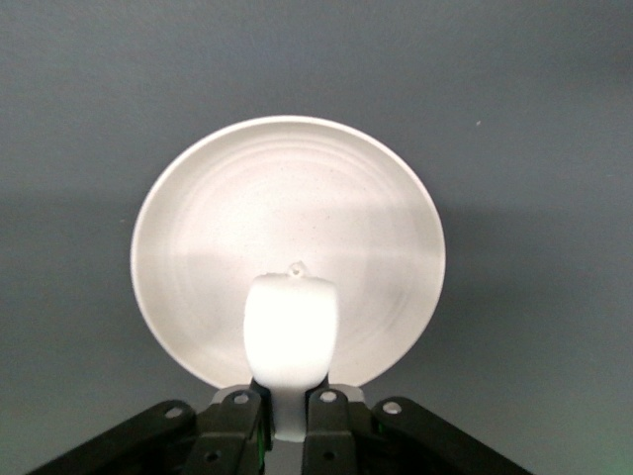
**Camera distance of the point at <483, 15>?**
Approximately 22.8 centimetres

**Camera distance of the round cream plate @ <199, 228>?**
Approximately 25.1 centimetres

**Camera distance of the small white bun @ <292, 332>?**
Approximately 12.2 centimetres

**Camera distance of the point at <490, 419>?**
Approximately 34.0 centimetres

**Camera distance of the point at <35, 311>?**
Approximately 27.0 centimetres

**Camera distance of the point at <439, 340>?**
Approximately 30.7 centimetres

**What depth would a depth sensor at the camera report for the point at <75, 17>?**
Approximately 21.1 centimetres

